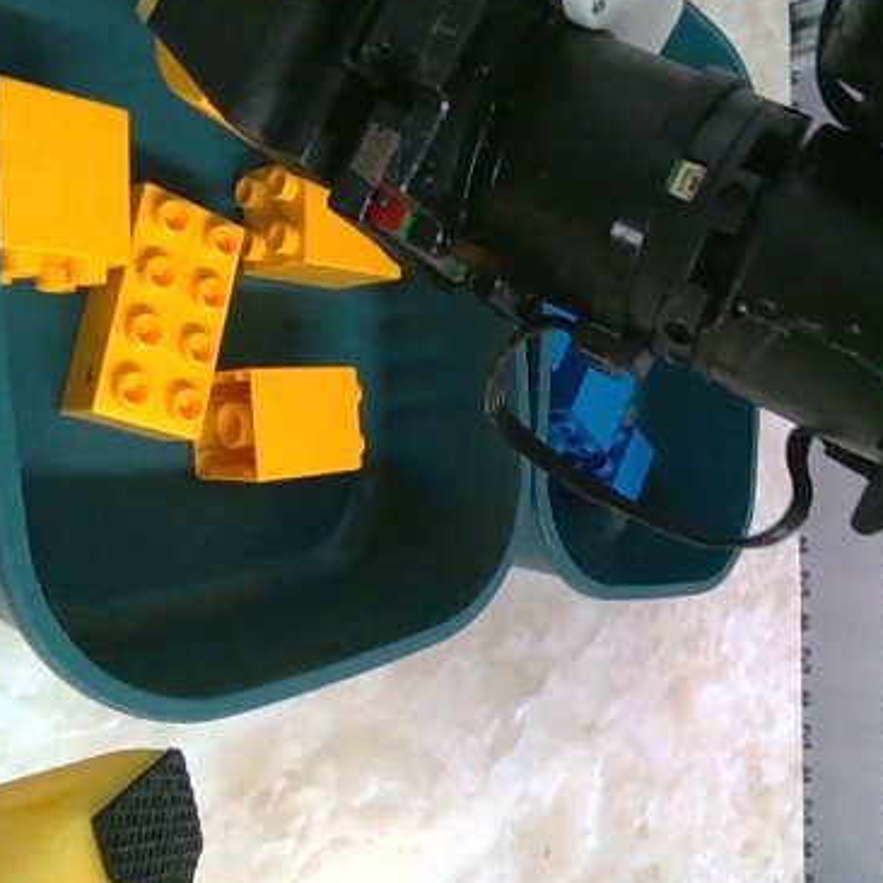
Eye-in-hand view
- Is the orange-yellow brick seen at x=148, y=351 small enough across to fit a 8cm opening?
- Yes
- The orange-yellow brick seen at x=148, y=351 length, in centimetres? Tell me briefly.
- Physically, the orange-yellow brick seen at x=148, y=351 is about 6.3cm in length.
